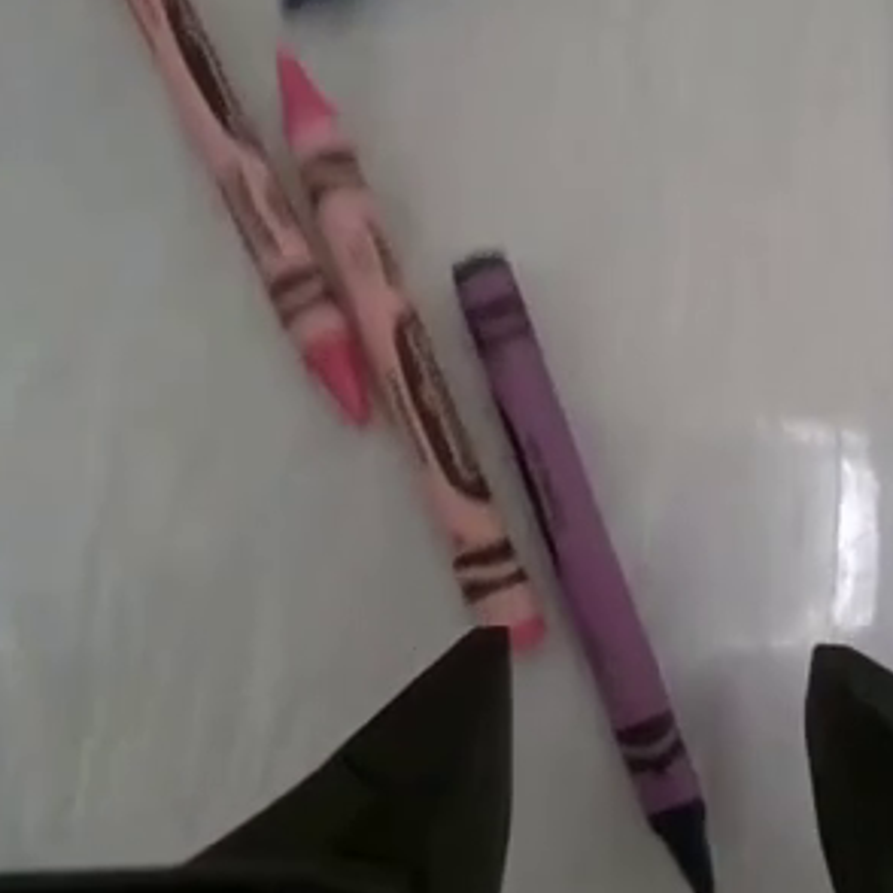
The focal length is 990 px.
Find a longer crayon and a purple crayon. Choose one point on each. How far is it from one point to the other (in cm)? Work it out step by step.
Longer crayon: at (490, 575), depth ≈ 12.8 cm
Purple crayon: at (612, 636), depth ≈ 12.6 cm
Difference in the image plane ≈ 1.7 cm
Depth difference = 12.8 − 12.6 = 0.2 cm
Total distance = √(difference in the image plane² + depth difference²) = √(1.7² + 0.2²) = 1.7 cm
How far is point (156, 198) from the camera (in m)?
0.138
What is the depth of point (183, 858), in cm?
12.0
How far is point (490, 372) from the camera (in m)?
0.133
